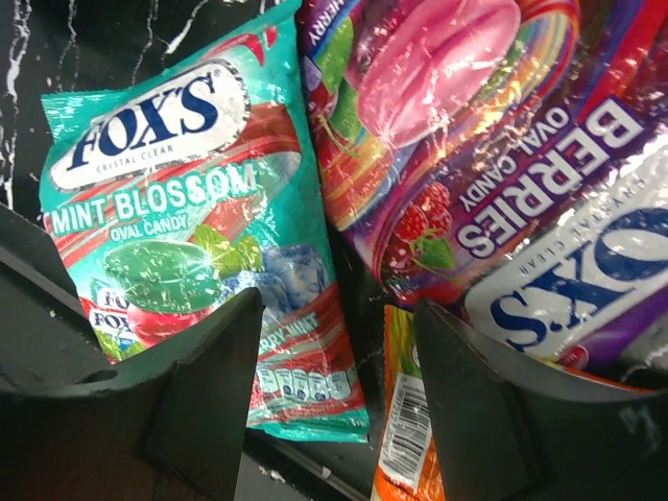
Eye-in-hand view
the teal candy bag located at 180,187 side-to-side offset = 5 centimetres left
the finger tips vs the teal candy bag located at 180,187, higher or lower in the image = lower
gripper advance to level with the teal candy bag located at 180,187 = 3 centimetres
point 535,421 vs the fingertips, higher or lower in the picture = lower
